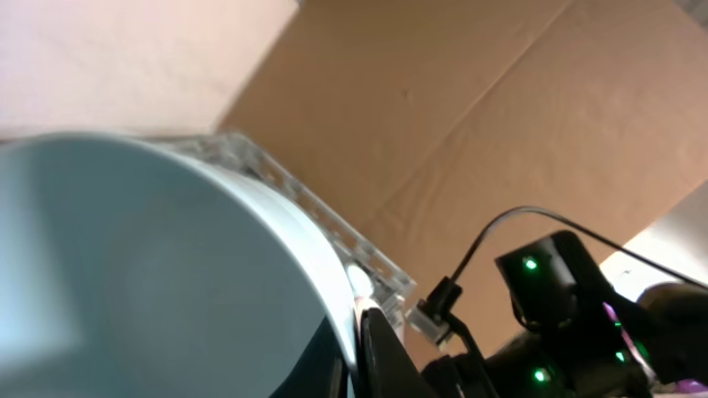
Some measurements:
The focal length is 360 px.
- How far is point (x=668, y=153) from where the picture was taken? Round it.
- 0.67 m.
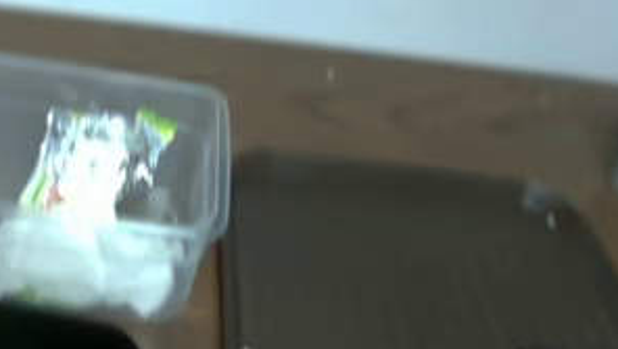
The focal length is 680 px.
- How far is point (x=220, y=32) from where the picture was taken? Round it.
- 0.68 m.
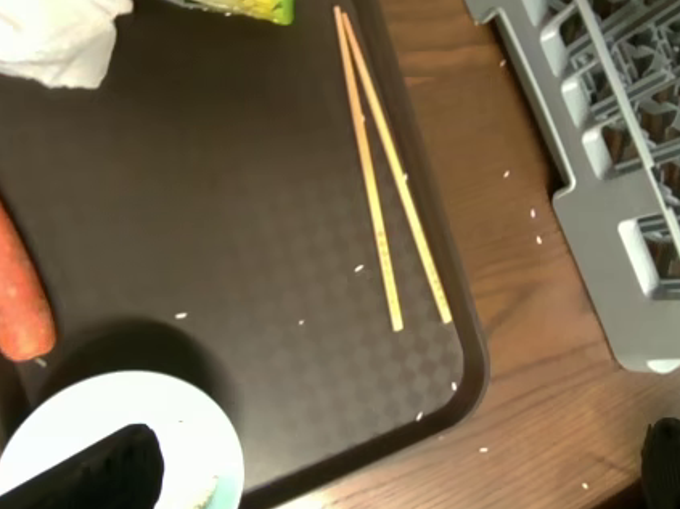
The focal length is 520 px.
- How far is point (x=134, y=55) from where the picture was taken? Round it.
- 0.36 m.
